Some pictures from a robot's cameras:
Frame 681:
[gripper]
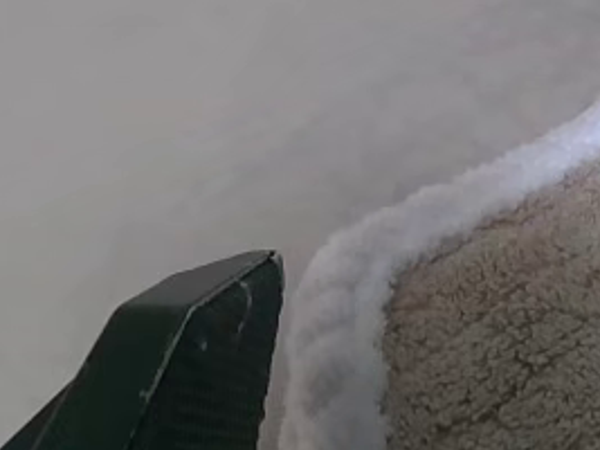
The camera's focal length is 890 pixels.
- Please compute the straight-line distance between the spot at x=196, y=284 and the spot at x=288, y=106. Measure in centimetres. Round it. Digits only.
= 10
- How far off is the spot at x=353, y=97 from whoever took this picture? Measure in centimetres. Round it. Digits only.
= 18
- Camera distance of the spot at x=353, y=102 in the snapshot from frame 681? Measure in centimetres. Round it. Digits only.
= 18
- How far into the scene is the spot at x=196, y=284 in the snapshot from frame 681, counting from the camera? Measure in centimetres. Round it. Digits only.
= 9
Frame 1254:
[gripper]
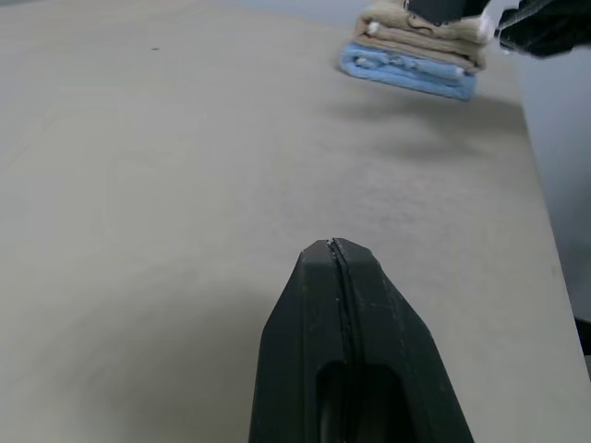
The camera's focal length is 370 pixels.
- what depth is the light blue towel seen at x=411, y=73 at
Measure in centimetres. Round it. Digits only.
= 43
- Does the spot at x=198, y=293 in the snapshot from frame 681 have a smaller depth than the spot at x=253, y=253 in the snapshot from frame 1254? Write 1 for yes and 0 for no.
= 1
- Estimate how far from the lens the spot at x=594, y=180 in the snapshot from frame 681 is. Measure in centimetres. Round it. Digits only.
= 12
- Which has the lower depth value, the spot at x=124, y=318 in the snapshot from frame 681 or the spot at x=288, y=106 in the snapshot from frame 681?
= spot at x=124, y=318 in the snapshot from frame 681
